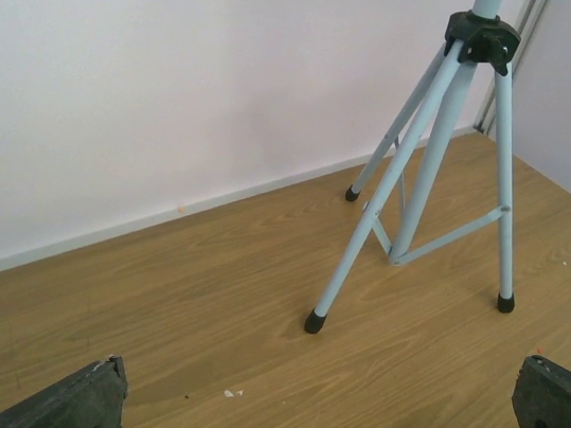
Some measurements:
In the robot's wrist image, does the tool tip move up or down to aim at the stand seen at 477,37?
up
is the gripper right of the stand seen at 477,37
No
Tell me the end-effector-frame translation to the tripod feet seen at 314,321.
Left by 0.1 centimeters, then down by 20.3 centimeters, then forward by 29.2 centimeters
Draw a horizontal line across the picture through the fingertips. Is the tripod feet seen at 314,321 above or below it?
Above
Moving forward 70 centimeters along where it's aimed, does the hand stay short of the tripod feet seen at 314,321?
No
